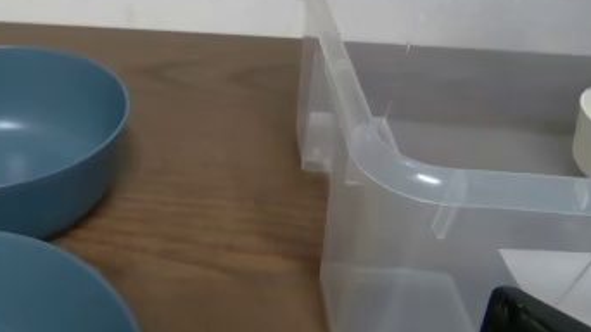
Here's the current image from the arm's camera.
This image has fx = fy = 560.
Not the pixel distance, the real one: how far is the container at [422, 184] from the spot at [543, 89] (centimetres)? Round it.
About 34 centimetres, straight-line.
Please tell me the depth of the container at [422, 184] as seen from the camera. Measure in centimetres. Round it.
Looks like 20 centimetres.
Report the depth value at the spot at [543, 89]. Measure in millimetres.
I'd say 488 millimetres.
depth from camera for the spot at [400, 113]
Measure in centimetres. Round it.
The spot at [400, 113] sits about 49 centimetres away.
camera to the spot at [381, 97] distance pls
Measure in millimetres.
It's roughly 475 millimetres from the lens.
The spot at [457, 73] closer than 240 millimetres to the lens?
no
